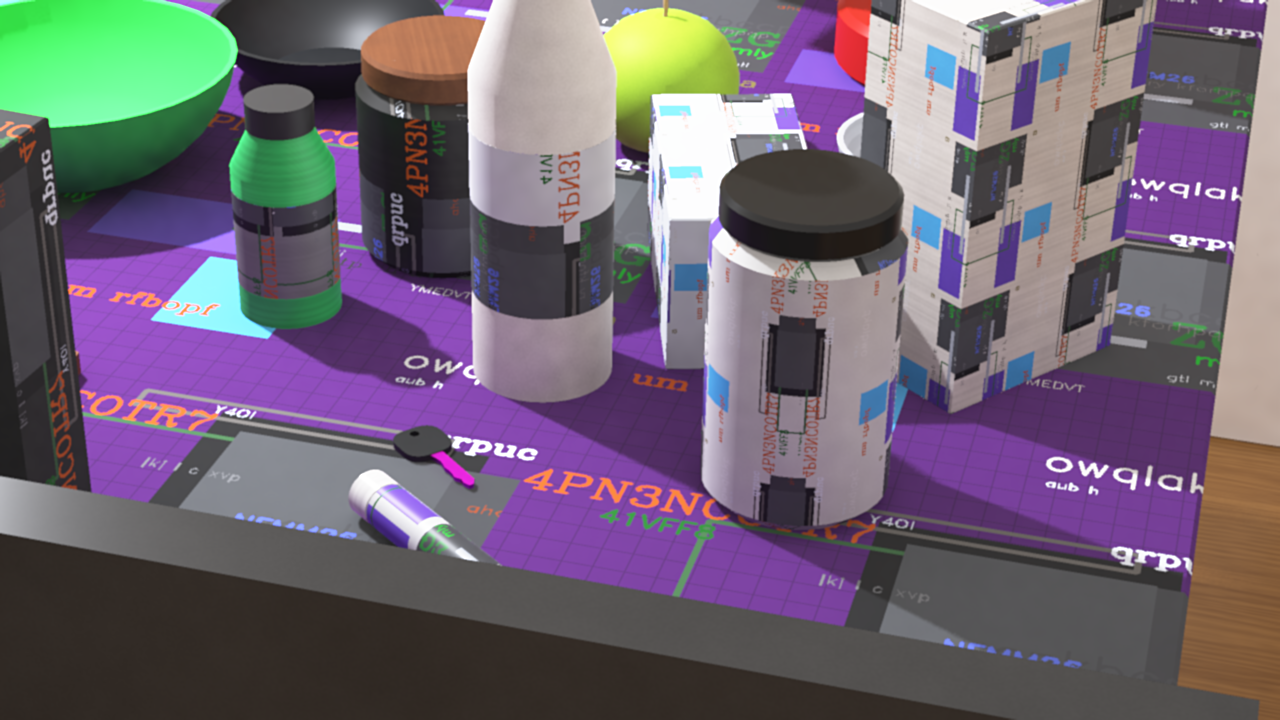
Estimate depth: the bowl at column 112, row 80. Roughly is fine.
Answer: 49 in.
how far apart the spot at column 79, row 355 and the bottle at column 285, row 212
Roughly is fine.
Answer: 4 in.
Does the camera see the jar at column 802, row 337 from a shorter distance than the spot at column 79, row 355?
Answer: Yep.
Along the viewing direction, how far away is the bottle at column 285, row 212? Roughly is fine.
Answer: 40 in.
